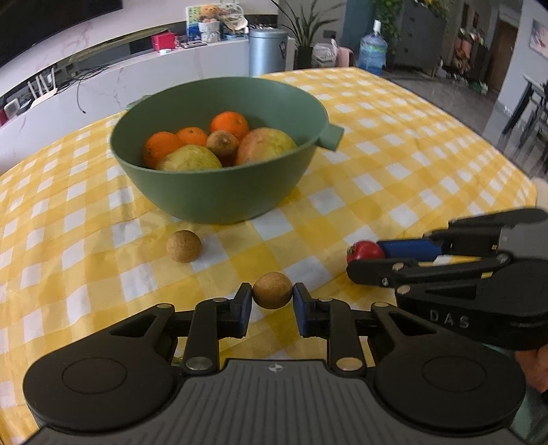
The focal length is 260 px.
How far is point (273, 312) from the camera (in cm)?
17.4
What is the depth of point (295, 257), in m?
0.204
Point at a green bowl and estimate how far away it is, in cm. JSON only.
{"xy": [219, 195], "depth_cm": 16.5}
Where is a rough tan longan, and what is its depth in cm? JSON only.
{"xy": [273, 289], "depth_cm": 14.0}
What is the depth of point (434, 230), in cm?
15.9
